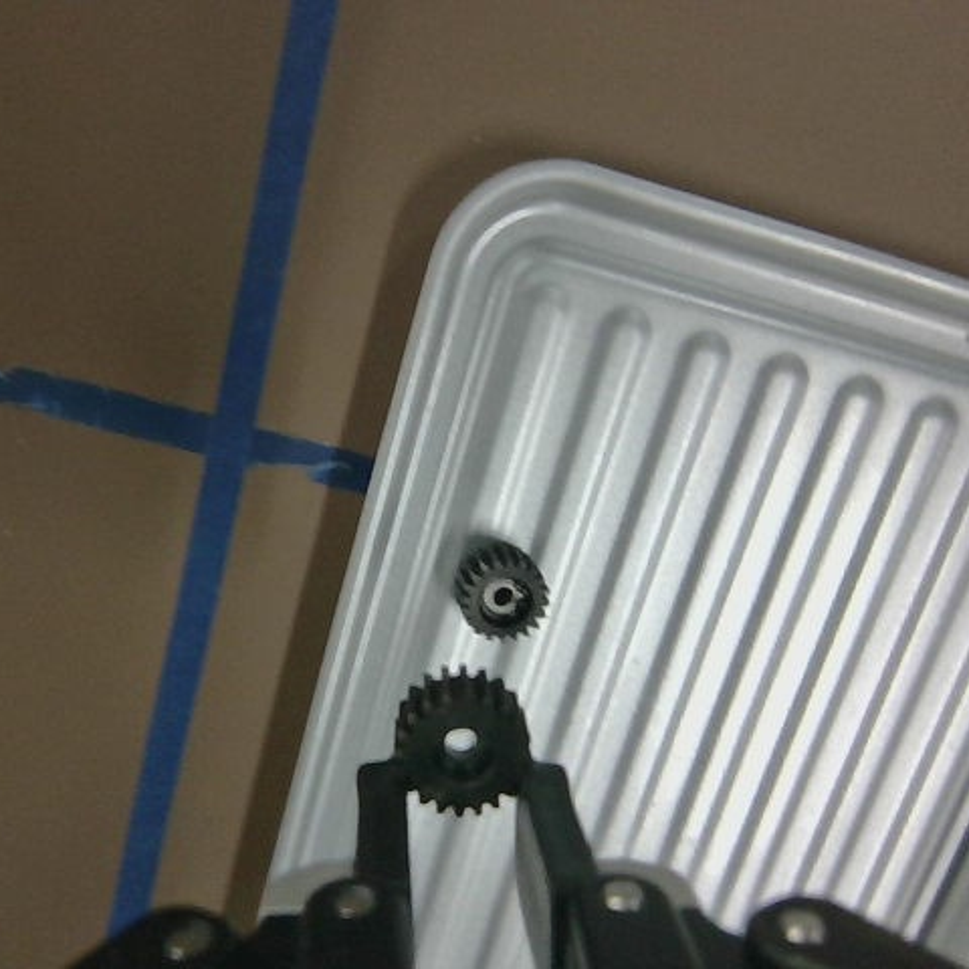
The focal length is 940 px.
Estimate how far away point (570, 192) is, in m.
0.203
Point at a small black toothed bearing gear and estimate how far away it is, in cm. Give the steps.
Location: (501, 594)
Opposite edges: (478, 546), (521, 633)
Apparent size = sqrt((521 - 478)**2 + (633 - 546)**2) = 97 px
Real size ~ 2.2 cm
Distance = focal length * real size / apparent size = 940 * 2.2 / 97 = 21.3 cm
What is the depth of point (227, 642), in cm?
23.2
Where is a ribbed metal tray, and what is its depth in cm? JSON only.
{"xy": [743, 424], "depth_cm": 22.2}
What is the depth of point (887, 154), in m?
0.210
